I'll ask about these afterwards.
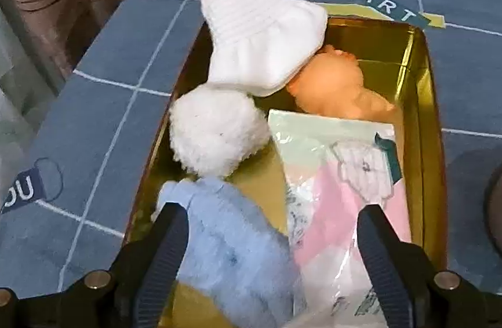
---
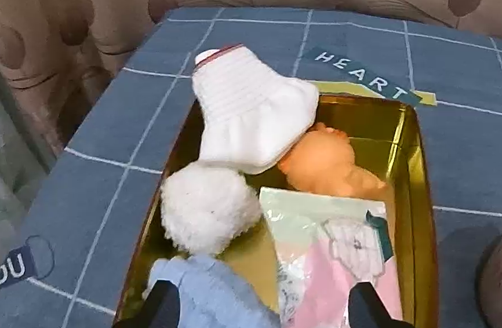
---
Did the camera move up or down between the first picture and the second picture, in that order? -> up
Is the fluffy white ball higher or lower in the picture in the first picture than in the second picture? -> higher
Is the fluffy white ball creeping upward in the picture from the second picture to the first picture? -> yes
